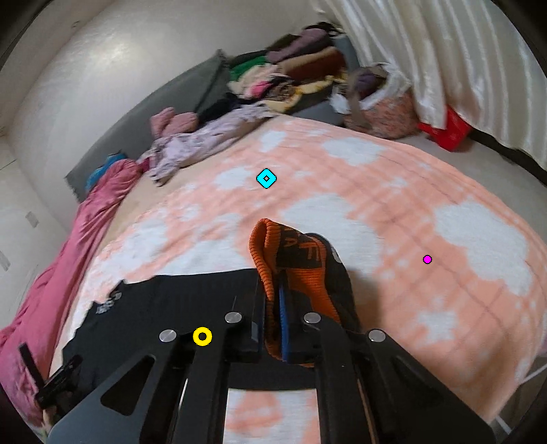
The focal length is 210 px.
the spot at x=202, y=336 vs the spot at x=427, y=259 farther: the spot at x=427, y=259
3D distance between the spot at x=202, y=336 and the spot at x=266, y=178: 37.0 centimetres
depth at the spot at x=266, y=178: 40.7 centimetres
